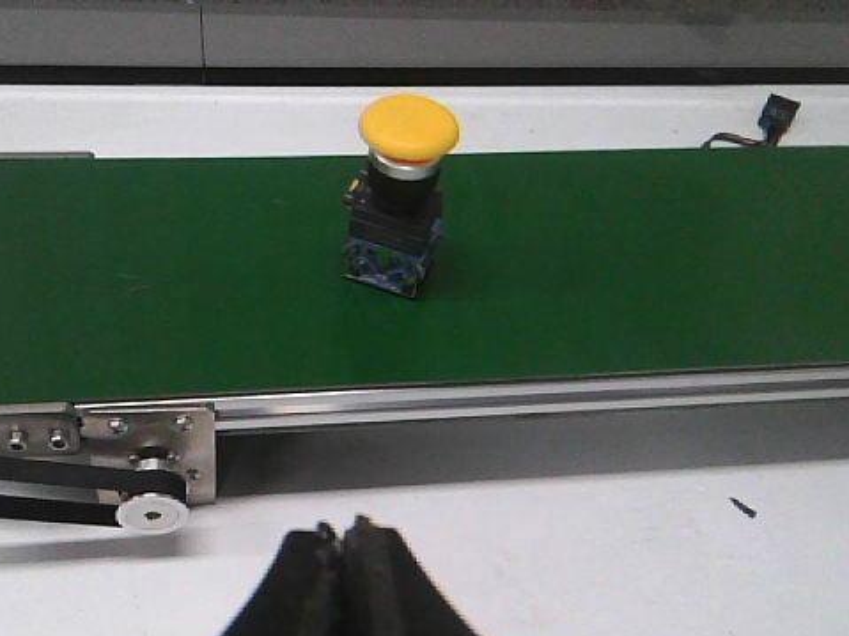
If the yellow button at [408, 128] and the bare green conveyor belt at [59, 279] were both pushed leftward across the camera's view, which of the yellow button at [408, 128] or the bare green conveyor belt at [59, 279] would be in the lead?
the bare green conveyor belt
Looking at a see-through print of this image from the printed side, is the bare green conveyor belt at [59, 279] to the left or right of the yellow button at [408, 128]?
left
